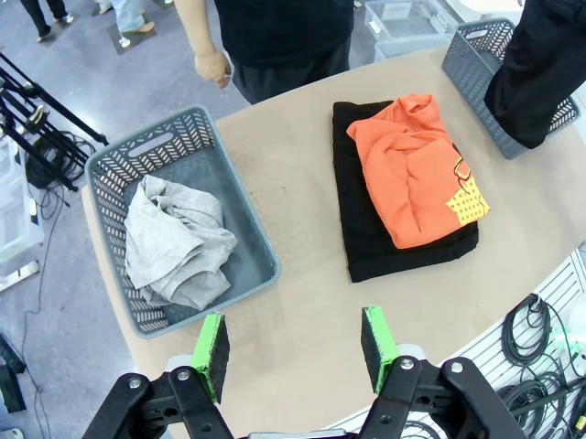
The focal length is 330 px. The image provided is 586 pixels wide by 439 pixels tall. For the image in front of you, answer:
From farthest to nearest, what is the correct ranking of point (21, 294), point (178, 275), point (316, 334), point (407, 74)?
point (21, 294), point (407, 74), point (316, 334), point (178, 275)

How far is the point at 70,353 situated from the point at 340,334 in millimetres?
1468

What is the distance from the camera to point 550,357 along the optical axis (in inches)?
25.06

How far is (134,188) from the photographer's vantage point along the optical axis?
576mm

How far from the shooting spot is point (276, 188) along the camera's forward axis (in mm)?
586

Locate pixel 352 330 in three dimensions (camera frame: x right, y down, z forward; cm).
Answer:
(10.2, 18.3, 52.6)

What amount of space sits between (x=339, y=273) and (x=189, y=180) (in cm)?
31.4

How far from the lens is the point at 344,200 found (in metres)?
0.568

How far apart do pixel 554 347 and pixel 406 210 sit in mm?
657

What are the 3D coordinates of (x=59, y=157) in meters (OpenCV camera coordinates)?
(-1.306, -0.356, 1.524)

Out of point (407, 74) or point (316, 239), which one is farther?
point (407, 74)

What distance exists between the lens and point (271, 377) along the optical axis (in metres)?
0.505

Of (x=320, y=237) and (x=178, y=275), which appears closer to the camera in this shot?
(x=178, y=275)

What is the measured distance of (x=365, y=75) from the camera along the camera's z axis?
657mm

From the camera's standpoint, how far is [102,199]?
47.4cm

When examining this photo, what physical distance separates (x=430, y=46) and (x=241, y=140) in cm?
168.8

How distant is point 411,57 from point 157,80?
4.968 feet

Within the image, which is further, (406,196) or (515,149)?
(515,149)

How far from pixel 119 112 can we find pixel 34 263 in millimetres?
958

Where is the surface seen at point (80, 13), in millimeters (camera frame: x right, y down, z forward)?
(-1710, -1680, 1897)

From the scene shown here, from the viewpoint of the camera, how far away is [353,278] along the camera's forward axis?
531 millimetres

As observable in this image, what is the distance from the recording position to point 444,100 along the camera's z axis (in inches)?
25.49

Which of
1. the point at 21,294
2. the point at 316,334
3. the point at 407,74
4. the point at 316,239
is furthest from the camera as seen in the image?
the point at 21,294
